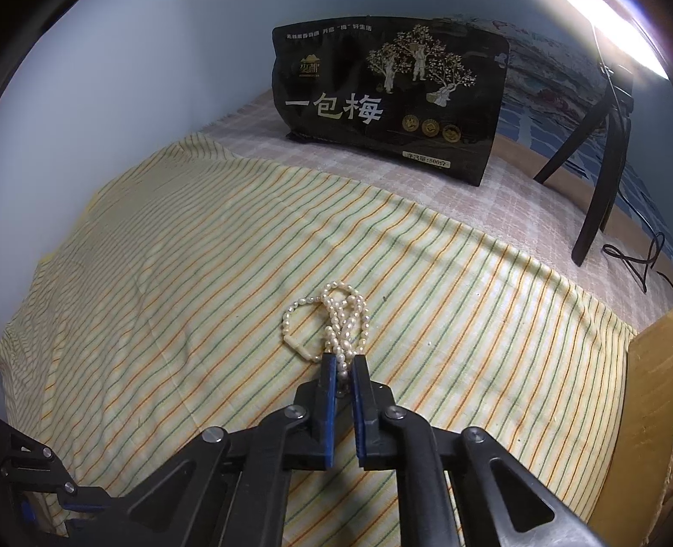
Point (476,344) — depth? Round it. Around 12cm
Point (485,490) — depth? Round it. Around 4cm
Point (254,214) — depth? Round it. Around 20cm
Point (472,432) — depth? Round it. Around 6cm
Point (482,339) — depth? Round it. Around 13cm
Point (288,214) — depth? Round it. Around 19cm
